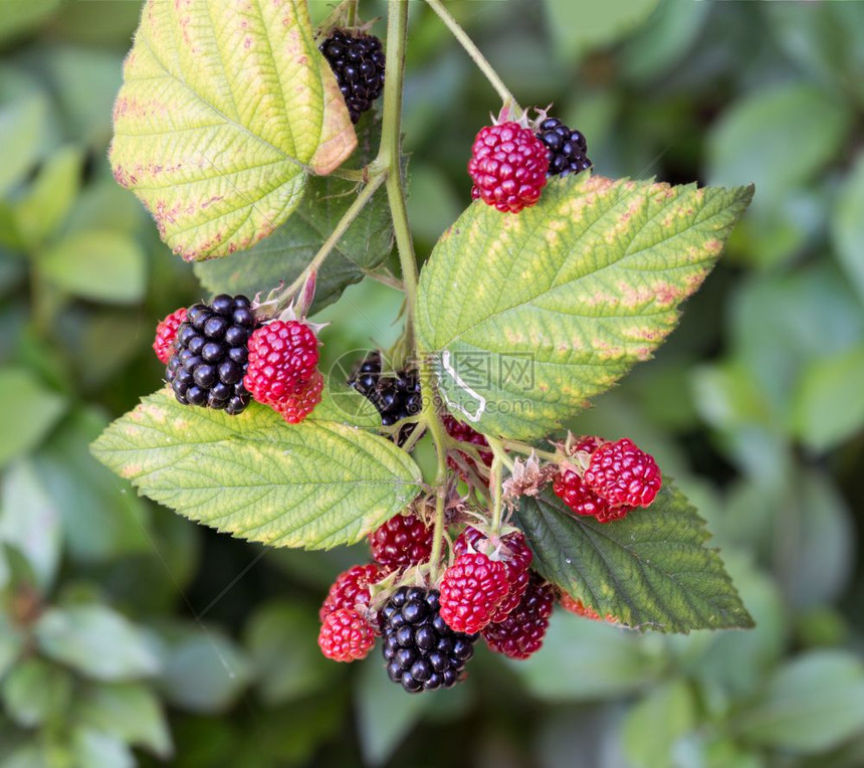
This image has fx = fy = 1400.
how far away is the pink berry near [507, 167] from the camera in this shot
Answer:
24.0 centimetres, roughly.
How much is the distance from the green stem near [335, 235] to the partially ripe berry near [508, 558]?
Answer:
Roughly 6.7 centimetres in a straight line.
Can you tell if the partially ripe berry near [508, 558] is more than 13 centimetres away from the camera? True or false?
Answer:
true
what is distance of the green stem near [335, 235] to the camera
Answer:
That's 25.3 centimetres.
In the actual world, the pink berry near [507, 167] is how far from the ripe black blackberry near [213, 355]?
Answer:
Estimated: 6.1 centimetres.
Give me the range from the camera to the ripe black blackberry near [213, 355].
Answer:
Roughly 24.7 centimetres.
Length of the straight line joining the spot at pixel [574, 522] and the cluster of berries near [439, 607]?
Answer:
Just about 3.2 centimetres.
